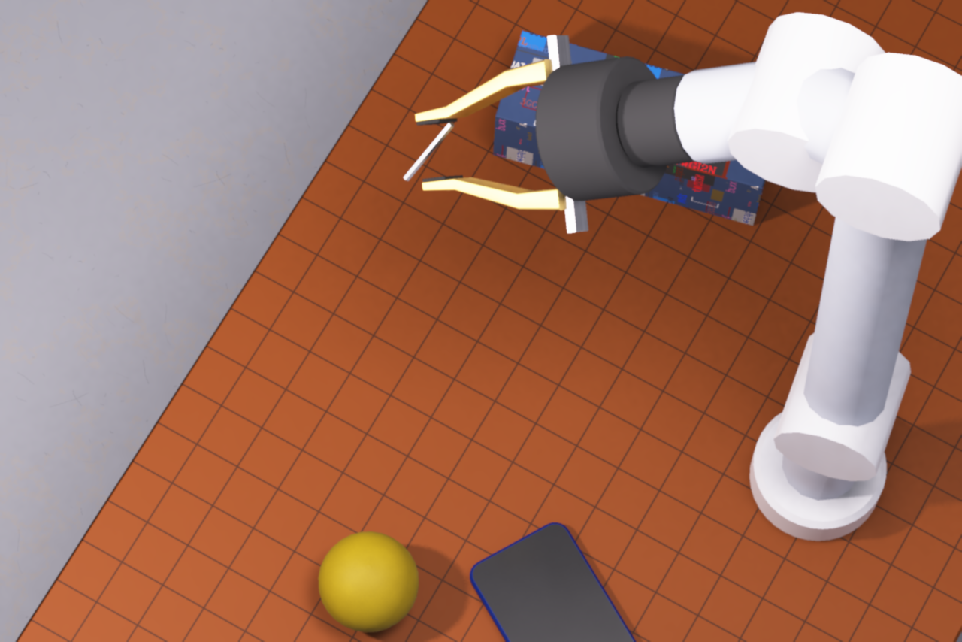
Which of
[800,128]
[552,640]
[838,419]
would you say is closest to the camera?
[800,128]

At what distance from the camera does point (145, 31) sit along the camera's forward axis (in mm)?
2997

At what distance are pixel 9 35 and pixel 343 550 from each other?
1021 millimetres

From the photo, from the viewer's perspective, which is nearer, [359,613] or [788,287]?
[359,613]

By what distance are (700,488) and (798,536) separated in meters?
0.075

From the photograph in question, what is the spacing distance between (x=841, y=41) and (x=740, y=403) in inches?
20.19

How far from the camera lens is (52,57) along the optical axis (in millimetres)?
2986

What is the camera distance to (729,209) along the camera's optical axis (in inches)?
89.15

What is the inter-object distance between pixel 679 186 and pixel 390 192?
0.671ft

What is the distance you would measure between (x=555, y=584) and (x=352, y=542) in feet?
0.477

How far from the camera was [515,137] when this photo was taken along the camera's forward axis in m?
2.256

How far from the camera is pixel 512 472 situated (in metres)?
2.211

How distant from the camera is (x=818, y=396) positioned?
2010 millimetres

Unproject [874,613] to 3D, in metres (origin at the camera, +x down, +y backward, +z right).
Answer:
(0.197, -2.180, 0.265)

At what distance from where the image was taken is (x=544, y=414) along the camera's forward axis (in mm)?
2226

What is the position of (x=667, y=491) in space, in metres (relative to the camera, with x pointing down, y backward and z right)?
(0.116, -2.208, 0.127)

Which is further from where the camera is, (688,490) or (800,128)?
(688,490)

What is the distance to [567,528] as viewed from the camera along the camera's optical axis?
7.187 ft

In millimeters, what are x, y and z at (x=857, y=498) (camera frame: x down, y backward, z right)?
(119, -2172, 252)

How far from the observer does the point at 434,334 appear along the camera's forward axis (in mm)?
2245

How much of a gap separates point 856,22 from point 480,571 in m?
0.497

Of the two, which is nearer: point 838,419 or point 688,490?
point 838,419

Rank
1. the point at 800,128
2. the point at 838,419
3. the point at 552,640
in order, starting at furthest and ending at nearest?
1. the point at 552,640
2. the point at 838,419
3. the point at 800,128
